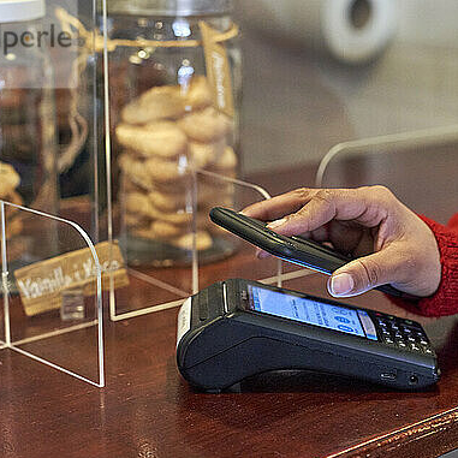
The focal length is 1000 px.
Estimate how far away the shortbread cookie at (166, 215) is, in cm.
99.2
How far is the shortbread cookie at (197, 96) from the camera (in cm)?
98.9
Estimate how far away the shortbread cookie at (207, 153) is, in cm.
99.4
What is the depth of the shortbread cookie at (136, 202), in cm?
99.2
